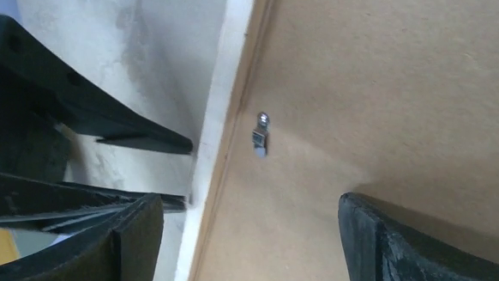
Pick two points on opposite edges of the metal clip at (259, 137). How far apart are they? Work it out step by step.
Actual span ~ 2.2 cm
Edges: (258, 155), (261, 112)
Span in the image = sqrt((261 - 258)**2 + (155 - 112)**2) = 43 px
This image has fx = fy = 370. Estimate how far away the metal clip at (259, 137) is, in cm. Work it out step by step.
Depth = focal length * actual span / span in the image = 370 * 2.2 / 43 = 18.9 cm
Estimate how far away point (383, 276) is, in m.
0.100
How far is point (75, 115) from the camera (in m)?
0.197
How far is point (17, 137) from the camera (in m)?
0.183
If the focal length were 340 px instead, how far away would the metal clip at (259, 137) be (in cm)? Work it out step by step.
Depth = focal length * actual span / span in the image = 340 * 2.2 / 43 = 17.4 cm
